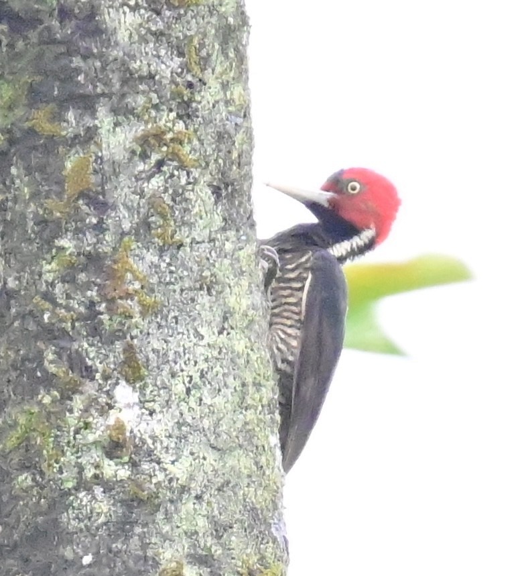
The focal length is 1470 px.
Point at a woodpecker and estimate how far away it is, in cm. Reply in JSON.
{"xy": [317, 289], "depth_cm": 116.7}
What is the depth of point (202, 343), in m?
0.81
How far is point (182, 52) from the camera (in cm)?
82.0
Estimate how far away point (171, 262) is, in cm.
80.4
